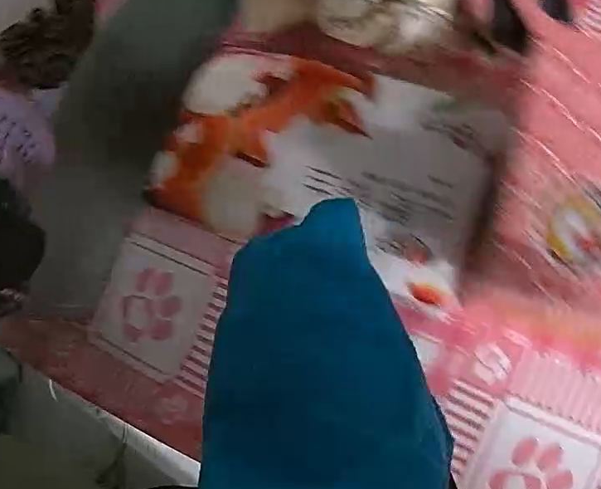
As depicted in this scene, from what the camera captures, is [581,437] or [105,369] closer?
[581,437]

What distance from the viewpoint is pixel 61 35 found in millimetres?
326

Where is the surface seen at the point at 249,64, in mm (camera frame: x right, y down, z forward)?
(-27, -92, 251)

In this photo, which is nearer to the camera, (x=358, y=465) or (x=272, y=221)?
(x=358, y=465)

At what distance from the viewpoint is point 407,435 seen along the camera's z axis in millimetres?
83

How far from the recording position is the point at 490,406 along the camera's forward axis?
0.815 feet

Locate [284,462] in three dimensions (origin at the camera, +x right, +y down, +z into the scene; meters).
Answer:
(-0.003, 0.036, 0.080)

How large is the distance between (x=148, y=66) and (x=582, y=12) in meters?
0.263

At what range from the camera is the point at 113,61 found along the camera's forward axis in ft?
0.775

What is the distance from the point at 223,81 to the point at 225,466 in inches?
8.33

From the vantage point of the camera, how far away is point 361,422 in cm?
8.3

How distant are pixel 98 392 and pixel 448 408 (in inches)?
8.42

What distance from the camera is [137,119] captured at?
0.268 meters

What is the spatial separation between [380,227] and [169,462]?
0.857 m

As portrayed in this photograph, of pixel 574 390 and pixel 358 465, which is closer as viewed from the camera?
pixel 358 465

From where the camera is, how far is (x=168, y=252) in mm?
309

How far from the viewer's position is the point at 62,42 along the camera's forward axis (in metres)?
0.325

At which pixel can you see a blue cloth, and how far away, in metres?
(317, 394), 0.085 metres
